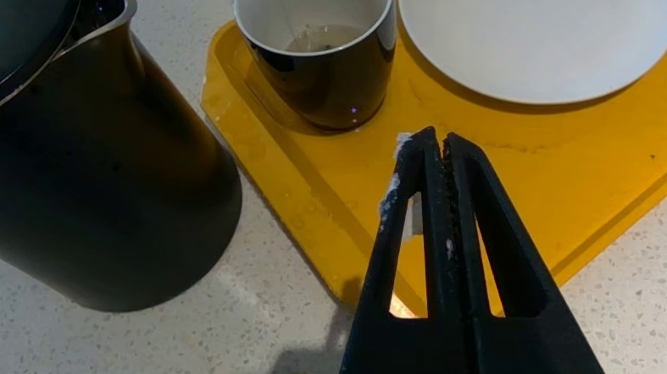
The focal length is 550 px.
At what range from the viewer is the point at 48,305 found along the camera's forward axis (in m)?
0.35

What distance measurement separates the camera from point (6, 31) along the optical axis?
0.670 ft

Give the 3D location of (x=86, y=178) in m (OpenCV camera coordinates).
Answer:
(-0.103, -0.004, 0.242)

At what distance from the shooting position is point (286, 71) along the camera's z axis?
0.31 m

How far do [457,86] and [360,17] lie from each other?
0.09 meters

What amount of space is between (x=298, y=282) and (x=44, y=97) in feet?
0.58

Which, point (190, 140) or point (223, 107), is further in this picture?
point (223, 107)

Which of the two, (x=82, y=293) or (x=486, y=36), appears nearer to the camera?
(x=82, y=293)

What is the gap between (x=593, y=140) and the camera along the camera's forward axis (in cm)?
34.5

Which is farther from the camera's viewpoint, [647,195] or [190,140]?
[647,195]

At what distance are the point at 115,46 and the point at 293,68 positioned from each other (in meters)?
0.10

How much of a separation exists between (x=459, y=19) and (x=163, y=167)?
9.33 inches

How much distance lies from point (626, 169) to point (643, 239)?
0.153 feet

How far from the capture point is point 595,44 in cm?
36.7

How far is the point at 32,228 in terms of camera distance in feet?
0.82

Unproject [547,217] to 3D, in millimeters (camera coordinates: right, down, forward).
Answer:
(132, 19, 326)

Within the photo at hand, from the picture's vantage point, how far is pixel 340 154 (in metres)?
0.37

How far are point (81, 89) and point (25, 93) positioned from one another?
2.1 cm

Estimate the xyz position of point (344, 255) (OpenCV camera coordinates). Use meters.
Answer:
(0.007, 0.038, 0.309)

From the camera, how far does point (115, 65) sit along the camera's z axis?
22.7 cm

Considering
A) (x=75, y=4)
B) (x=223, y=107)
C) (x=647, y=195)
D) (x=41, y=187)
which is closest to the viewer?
(x=75, y=4)

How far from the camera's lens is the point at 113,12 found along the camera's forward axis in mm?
223

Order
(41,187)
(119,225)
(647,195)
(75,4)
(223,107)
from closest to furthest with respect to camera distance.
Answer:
1. (75,4)
2. (41,187)
3. (119,225)
4. (647,195)
5. (223,107)
